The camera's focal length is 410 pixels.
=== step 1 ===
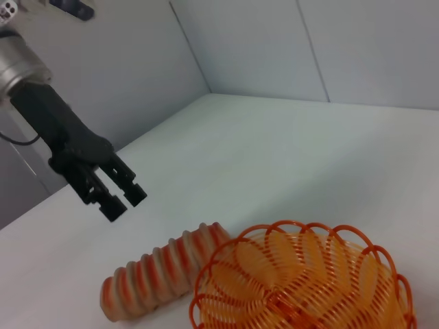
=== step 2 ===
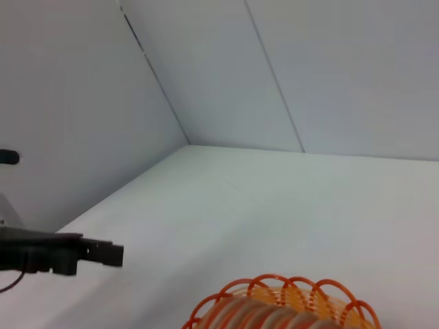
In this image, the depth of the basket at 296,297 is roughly 14.7 inches.
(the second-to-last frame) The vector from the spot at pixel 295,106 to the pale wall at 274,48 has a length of 4.0 inches.
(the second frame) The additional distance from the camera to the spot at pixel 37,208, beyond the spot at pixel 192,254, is 13.1 inches.
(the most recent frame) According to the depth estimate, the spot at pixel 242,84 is 27.5 inches from the camera.
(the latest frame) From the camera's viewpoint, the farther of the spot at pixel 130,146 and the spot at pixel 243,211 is the spot at pixel 130,146.
